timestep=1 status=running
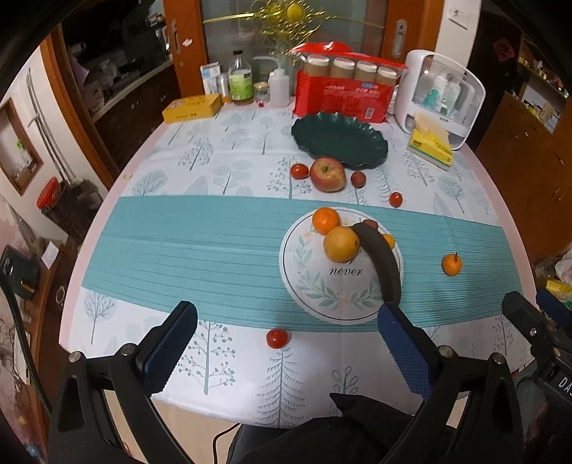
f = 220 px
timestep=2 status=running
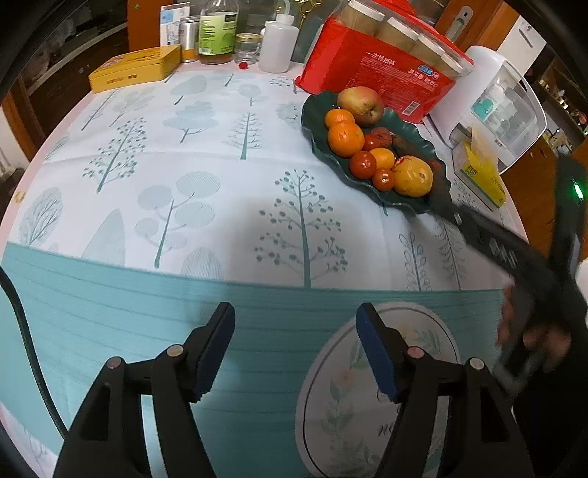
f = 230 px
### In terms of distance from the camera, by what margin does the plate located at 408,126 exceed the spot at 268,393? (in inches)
7.1 inches

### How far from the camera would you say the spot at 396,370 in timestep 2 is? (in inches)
2.6 inches

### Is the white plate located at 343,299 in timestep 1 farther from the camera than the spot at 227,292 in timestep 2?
yes

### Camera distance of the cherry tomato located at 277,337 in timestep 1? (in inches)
10.2 inches

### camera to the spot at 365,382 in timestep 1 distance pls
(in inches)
9.5 inches

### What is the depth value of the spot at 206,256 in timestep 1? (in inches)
13.4 inches

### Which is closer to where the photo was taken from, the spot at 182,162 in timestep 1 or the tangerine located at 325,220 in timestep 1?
the tangerine located at 325,220 in timestep 1

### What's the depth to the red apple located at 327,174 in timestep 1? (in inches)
14.6 inches

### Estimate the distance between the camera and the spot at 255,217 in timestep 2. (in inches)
8.0 inches

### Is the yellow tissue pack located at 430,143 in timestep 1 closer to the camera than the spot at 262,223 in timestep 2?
no

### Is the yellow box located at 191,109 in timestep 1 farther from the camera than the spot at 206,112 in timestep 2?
yes

